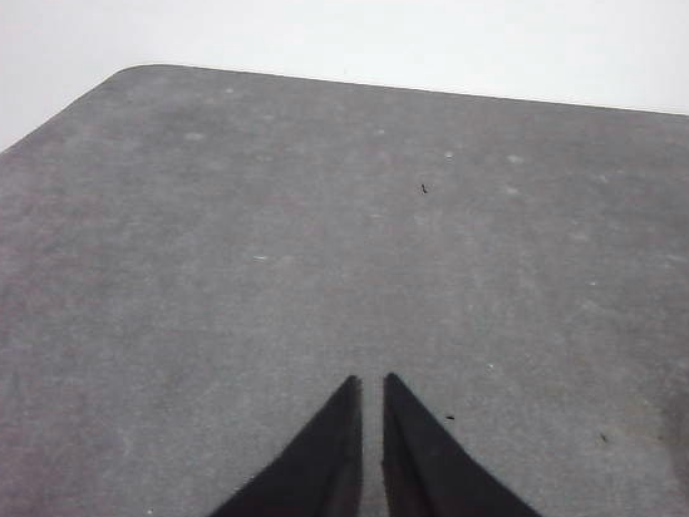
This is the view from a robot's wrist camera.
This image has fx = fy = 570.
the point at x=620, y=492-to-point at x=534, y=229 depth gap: 19.5 cm
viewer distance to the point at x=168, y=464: 24.8 cm
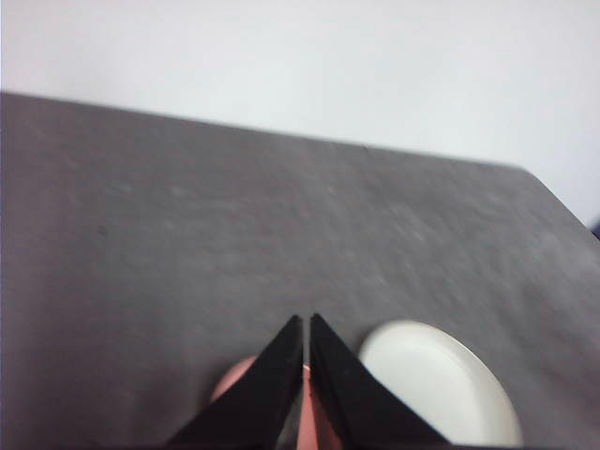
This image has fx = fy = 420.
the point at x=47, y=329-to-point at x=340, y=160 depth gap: 44.3 cm
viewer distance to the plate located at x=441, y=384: 52.9 cm
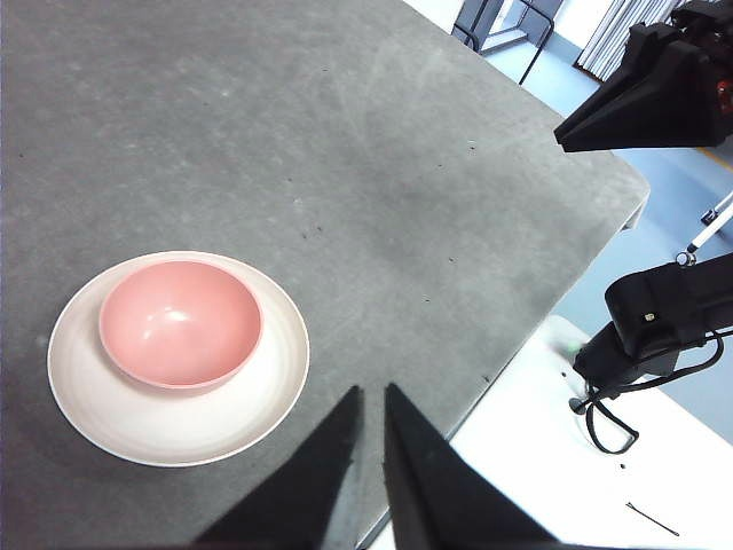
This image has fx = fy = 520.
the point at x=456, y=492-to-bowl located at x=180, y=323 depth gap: 39.2 cm
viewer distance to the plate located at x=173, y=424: 41.1 cm
